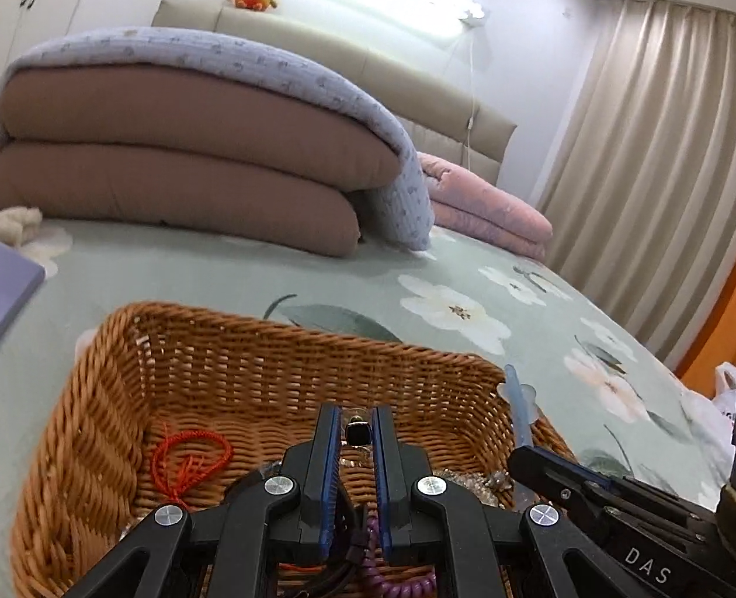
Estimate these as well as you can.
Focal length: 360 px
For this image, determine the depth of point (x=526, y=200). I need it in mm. 2222 mm.
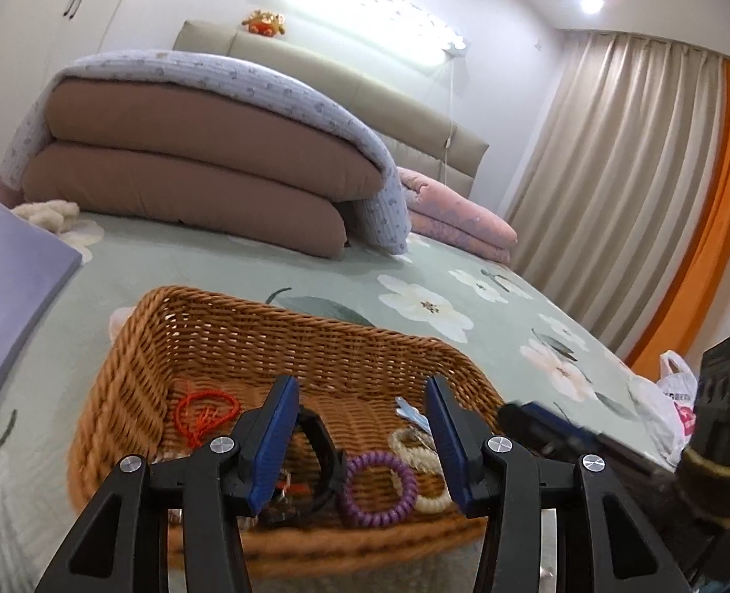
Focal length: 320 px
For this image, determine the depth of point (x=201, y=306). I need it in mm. 219 mm.
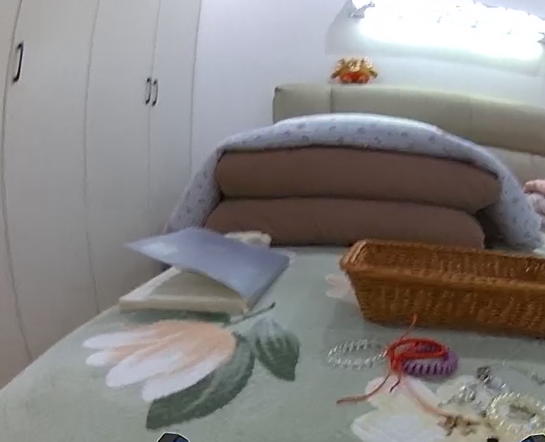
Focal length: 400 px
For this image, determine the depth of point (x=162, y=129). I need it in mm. 1974 mm.
